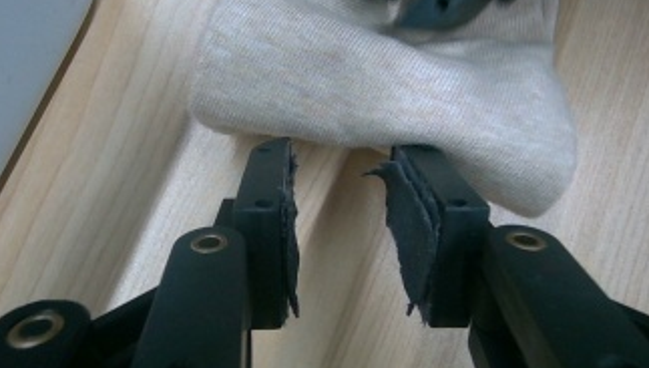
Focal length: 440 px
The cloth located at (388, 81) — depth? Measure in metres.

~0.09 m

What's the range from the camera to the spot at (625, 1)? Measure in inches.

~6 in

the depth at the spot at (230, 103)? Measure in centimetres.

~10 cm

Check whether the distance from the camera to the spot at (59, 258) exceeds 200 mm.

No

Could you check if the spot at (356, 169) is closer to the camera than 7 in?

Yes

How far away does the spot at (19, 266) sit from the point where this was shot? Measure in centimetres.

~12 cm

